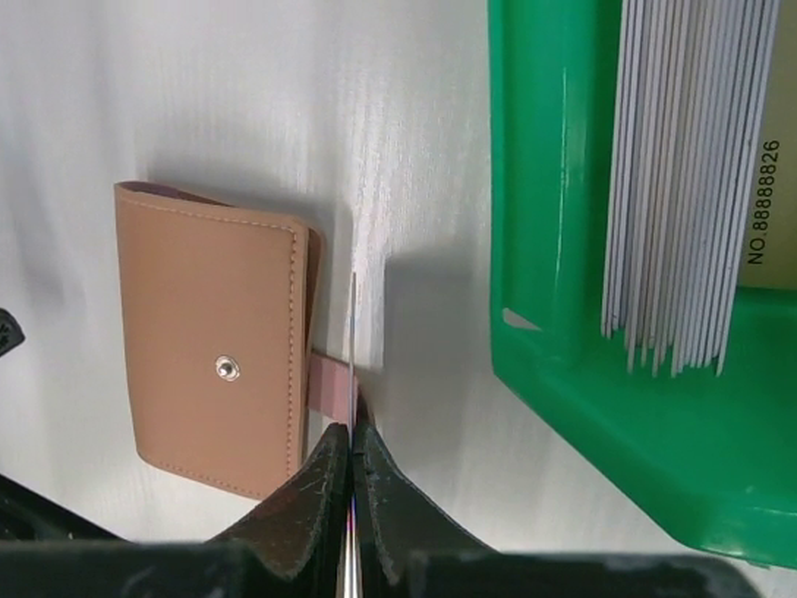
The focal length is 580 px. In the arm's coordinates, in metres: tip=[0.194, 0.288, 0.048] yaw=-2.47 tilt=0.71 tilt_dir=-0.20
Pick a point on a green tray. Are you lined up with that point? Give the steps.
Green tray: at (727, 458)
Going straight down, the gripper lands at: (410, 387)
Error right in the image ≈ 0.076 m
Error up in the image ≈ 0.031 m, after correcting for the viewing angle (in raw pixels, the point is below the landing spot)
Image right, in the arm's axes = (cos(yaw), sin(yaw)) = (cos(-2.47), sin(-2.47)) = (-0.783, -0.622)
Image up, in the arm's axes = (-sin(yaw), cos(yaw)) = (0.622, -0.783)
Move = error right × image right + error up × image up = 0.076 × (-0.783, -0.622) + 0.031 × (0.622, -0.783) = (-0.040, -0.072) m
Goal = tip + move = (0.194, 0.288) + (-0.040, -0.072) = (0.154, 0.216) m
Length of the move = √((-0.040)² + (-0.072)²) = 0.082 m
Lined up (within 0.02 m)? 0.082 ≥ 0.02, so no
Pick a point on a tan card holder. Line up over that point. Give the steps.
Tan card holder: at (219, 279)
Going straight down, the gripper lands at: (410, 387)
Error right in the image ≈ -0.057 m
Error up in the image ≈ 0.031 m
Image right, in the arm's axes = (cos(yaw), sin(yaw)) = (cos(-2.47), sin(-2.47)) = (-0.783, -0.622)
Image up, in the arm's axes = (-sin(yaw), cos(yaw)) = (0.622, -0.783)
Move = error right × image right + error up × image up = -0.057 × (-0.783, -0.622) + 0.031 × (0.622, -0.783) = (0.064, 0.011) m
Goal = tip + move = (0.194, 0.288) + (0.064, 0.011) = (0.258, 0.299) m
Length of the move = √(0.064² + 0.011²) = 0.065 m
Lined up before moving (within 0.02 m)? 0.065 ≥ 0.02, so no
